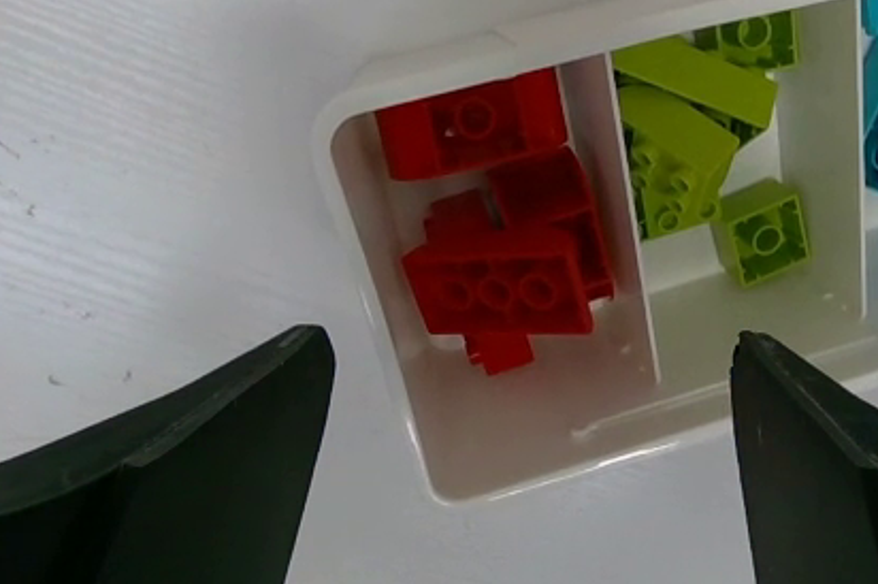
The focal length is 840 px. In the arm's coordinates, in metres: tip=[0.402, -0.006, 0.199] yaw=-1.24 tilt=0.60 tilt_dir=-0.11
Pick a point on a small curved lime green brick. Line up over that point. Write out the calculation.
Small curved lime green brick: pixel (757, 226)
Going straight down, the gripper lands at: (421, 169)
Error right in the image: about 0.136 m
Error up in the image: about -0.038 m
Image right, in the arm's axes = (cos(yaw), sin(yaw)) = (cos(-1.24), sin(-1.24)) = (0.325, -0.946)
Image up, in the arm's axes = (-sin(yaw), cos(yaw)) = (0.946, 0.325)
Move = error right * image right + error up * image up = 0.136 * (0.325, -0.946) + (-0.038) * (0.946, 0.325) = (0.008, -0.141) m
Goal = tip + move = (0.402, -0.006) + (0.008, -0.141) = (0.410, -0.147) m
Distance to move = sqrt(0.008^2 + (-0.141)^2) = 0.141 m
Already lined up (within 0.02 m)? 0.141 >= 0.02, so no
